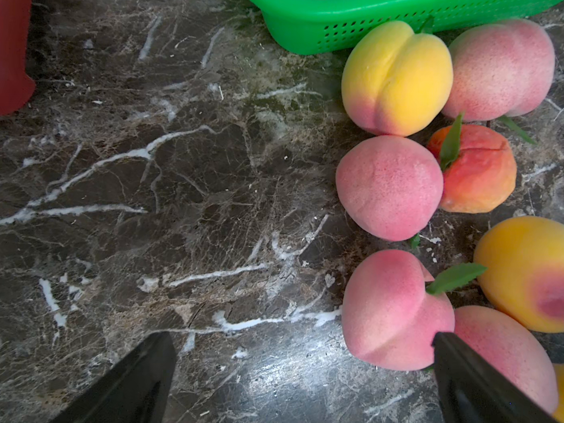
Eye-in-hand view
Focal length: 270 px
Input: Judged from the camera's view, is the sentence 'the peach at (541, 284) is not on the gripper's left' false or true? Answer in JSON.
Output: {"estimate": "true"}
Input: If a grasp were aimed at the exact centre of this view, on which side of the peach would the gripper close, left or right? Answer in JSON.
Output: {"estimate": "left"}
